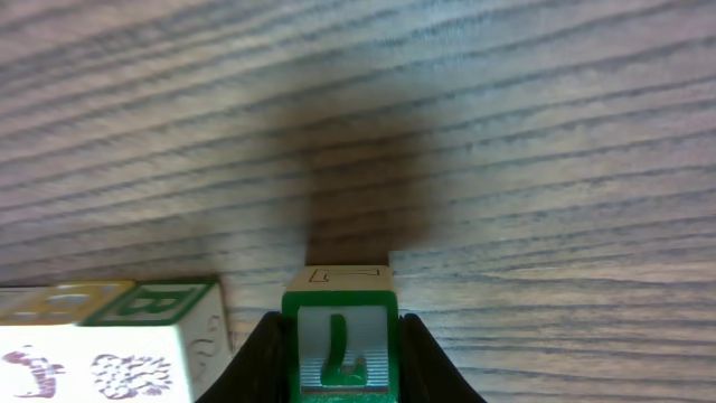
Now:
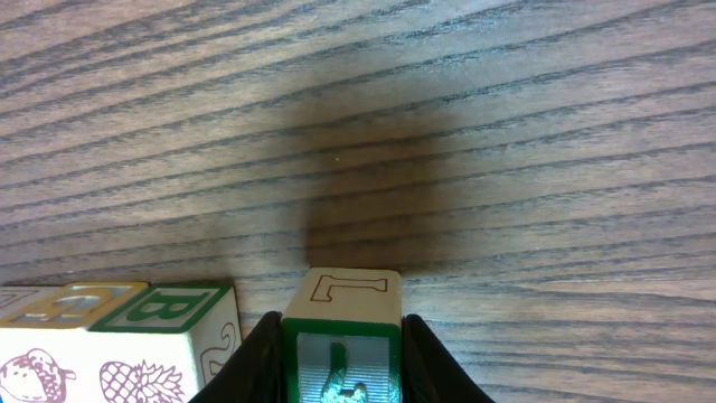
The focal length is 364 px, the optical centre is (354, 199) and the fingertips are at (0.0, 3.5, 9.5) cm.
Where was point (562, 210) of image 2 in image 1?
[523, 203]
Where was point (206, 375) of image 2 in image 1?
[193, 365]
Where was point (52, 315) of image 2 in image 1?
[41, 312]
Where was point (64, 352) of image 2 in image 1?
[54, 347]
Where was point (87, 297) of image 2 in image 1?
[76, 295]
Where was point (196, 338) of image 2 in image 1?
[184, 330]
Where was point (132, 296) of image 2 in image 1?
[120, 293]
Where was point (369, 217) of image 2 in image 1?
[348, 214]
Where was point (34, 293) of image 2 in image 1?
[21, 294]
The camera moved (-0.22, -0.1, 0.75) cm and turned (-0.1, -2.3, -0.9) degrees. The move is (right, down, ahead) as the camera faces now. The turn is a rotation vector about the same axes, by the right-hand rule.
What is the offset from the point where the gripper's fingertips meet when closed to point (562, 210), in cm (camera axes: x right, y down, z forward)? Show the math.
Match in image 1: (523, 203)
Lens distortion: small
Corrected for the turn = (523, 203) rotated by (0.1, 2.3, 0.9) degrees = (541, 205)
Disparity in x = 541 - 562 = -21 px
Pixels from centre = 541 - 354 = 187 px
Depth = (focal length * move right - pixels from centre * move ahead) / disparity = (364 * (-0.22) - 187 * 0.75) / (-21) = (-80.08 - 140.25) / (-21) = -220.33 / (-21) = 10.5 cm
Right of the camera = (x - centre x) * depth / focal length = (562 - 354) * 10.5 / 364 = 6.0 cm
Down from the camera = (y - centre y) * depth / focal length = (210 - 199) * 10.5 / 364 = 0.3 cm
From the fingertips = (right, down, depth) - fingertips = (6.0, 0.3, 10.5) - (0.0, 3.5, 9.5) = (6.0, -3.2, 1.0) cm
Between the fingers? no
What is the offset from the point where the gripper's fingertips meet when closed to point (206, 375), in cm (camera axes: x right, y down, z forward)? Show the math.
Match in image 1: (193, 365)
Lens distortion: small
Corrected for the turn = (193, 365) rotated by (0.1, 2.3, 0.9) degrees = (208, 359)
Disparity in y = 359 - 375 = -16 px
Pixels from centre = 359 - 199 = 160 px
Depth = (focal length * move down - pixels from centre * move ahead) / disparity = (364 * (-0.1) - 160 * 0.75) / (-16) = (-36.4 - 120) / (-16) = -156.4 / (-16) = 9.8 cm
Right of the camera = (x - centre x) * depth / focal length = (206 - 354) * 9.8 / 364 = -4.0 cm
Down from the camera = (y - centre y) * depth / focal length = (375 - 199) * 9.8 / 364 = 4.7 cm
From the fingertips = (right, down, depth) - fingertips = (-4.0, 4.7, 9.8) - (0.0, 3.5, 9.5) = (-4.0, 1.2, 0.3) cm
Between the fingers? maybe
